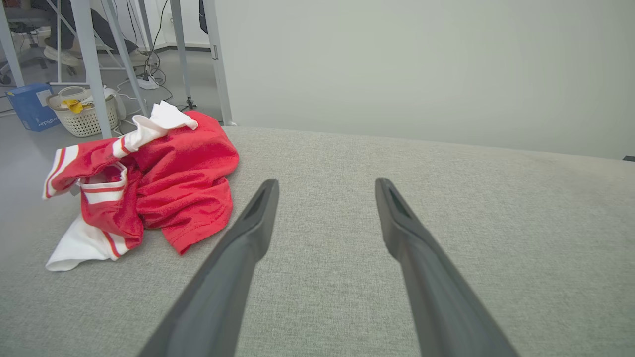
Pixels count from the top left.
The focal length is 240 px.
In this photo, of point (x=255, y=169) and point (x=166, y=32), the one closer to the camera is point (x=255, y=169).
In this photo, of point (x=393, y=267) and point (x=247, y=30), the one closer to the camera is point (x=393, y=267).
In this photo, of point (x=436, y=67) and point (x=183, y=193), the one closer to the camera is point (x=183, y=193).
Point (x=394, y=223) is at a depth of 83 millimetres.
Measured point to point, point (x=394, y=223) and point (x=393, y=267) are 146 millimetres apart.
